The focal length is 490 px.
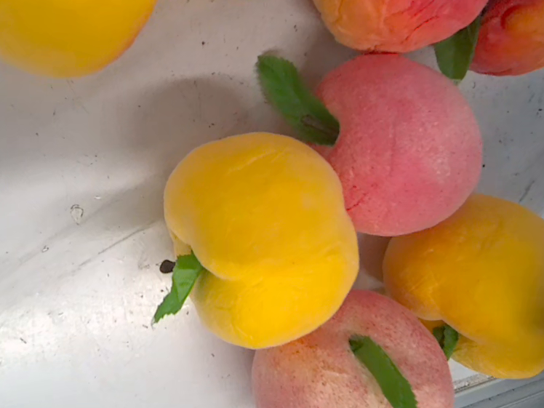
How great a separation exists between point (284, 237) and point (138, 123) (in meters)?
0.084

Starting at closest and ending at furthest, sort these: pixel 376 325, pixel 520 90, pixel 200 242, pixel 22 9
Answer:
pixel 22 9
pixel 200 242
pixel 376 325
pixel 520 90

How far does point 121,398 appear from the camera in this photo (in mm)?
228

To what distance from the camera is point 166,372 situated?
238mm

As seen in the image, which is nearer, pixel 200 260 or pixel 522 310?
pixel 200 260

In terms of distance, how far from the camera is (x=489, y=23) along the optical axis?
23.8 cm

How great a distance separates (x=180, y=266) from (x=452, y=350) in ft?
0.449

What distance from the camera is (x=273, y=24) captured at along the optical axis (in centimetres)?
23.6

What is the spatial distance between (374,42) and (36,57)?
13.7 centimetres

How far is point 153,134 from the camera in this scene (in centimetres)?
21.4

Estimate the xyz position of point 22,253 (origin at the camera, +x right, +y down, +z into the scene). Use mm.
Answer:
(-106, 21, 192)

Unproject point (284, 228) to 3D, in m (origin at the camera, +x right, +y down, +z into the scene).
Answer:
(0.002, 0.007, 0.172)

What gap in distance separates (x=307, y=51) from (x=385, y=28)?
0.169ft

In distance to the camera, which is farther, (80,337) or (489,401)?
(489,401)

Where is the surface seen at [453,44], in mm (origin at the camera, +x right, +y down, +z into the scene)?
(75, -67, 240)

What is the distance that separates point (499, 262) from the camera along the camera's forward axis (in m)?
0.242

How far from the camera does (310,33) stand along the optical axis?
247mm

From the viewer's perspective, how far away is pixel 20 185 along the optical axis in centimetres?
18.7

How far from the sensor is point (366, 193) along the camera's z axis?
209 mm

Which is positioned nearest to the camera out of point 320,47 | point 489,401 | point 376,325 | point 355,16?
point 355,16

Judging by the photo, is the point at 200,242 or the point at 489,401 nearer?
the point at 200,242

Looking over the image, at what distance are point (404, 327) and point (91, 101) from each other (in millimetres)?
157

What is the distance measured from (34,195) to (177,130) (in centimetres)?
7.0
